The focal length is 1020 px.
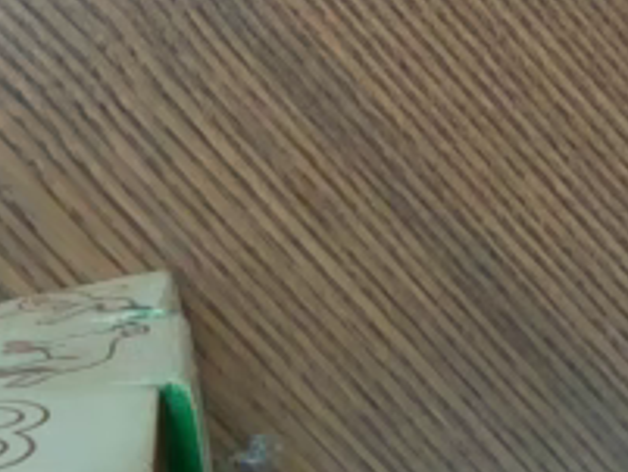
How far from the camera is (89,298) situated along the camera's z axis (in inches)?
5.69

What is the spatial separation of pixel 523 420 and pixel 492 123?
4.9 cm

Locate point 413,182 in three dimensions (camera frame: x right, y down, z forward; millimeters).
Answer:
(15, -8, 163)

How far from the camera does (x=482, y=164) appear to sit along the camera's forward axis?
0.537 feet

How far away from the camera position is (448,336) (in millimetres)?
167

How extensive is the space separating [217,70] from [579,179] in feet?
0.195

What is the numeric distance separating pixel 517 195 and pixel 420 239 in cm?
1.7

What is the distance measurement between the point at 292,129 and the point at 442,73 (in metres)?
0.025

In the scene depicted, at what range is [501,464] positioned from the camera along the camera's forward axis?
0.563 ft

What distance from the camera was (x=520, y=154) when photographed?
0.164 metres

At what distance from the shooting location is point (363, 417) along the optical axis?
0.549ft

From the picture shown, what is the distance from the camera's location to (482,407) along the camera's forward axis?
170mm

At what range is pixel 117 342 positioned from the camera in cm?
11.7

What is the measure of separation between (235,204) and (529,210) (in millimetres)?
46

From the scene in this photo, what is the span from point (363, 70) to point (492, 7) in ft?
0.071

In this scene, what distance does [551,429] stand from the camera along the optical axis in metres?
0.172

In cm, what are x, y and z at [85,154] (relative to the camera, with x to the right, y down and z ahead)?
(-3.6, -1.3, 15.5)

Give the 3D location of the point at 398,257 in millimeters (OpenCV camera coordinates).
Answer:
(13, 4, 164)
